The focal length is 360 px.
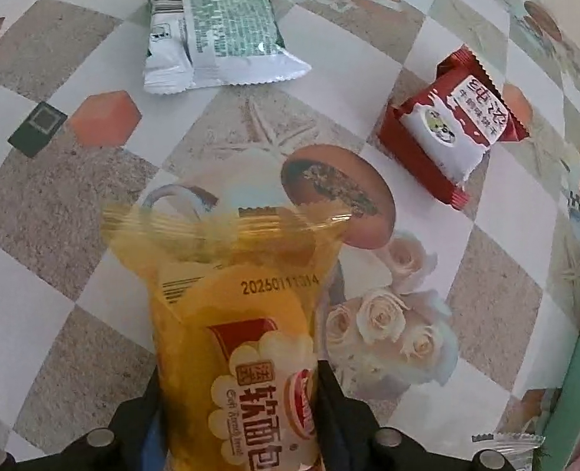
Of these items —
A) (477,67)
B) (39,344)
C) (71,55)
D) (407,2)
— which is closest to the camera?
(39,344)

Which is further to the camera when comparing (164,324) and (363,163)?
(363,163)

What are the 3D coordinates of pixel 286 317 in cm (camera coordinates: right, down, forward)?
(-0.1, 2.1, 9.1)

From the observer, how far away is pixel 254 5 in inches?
5.23

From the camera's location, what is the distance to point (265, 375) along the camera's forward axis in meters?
0.086

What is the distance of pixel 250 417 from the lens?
0.272 feet

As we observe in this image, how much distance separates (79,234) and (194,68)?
0.081 meters

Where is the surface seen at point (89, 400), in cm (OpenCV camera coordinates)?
(-7.3, 6.0, 10.8)

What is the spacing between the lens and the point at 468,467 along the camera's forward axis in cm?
6.7

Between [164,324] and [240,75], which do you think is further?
[240,75]

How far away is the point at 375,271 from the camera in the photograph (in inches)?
5.73

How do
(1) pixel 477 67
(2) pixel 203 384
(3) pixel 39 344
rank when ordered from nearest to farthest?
(2) pixel 203 384 → (3) pixel 39 344 → (1) pixel 477 67

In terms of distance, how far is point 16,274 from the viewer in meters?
0.111

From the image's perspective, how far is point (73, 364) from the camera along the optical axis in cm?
11.0

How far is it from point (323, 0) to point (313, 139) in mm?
99

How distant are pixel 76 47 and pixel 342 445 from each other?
194 mm

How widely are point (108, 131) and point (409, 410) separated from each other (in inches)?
6.80

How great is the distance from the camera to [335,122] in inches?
6.19

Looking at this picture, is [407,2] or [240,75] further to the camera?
[407,2]

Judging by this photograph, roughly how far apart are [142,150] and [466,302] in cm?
15.7

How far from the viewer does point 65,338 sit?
11.1 cm

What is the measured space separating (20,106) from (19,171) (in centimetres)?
3.5

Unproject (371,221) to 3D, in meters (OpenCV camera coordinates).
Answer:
(0.034, -0.006, 0.150)
